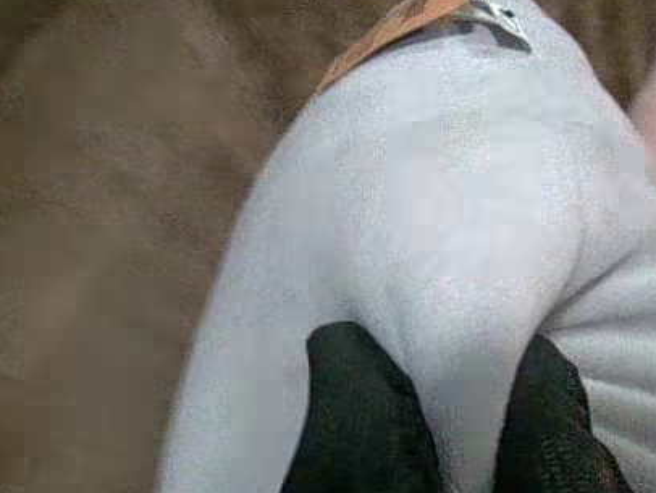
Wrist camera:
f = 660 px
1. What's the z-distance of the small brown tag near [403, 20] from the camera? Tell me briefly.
Approximately 17.1 centimeters.
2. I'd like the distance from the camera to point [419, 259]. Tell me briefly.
About 7.6 centimeters.
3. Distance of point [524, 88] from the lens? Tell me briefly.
11.9 centimeters, roughly.
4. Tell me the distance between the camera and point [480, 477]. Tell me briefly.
About 6.2 centimeters from the camera.
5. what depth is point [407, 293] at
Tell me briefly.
Somewhere near 7.4 centimeters.
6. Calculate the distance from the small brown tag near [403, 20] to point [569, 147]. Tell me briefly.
About 8.9 centimeters, straight-line.
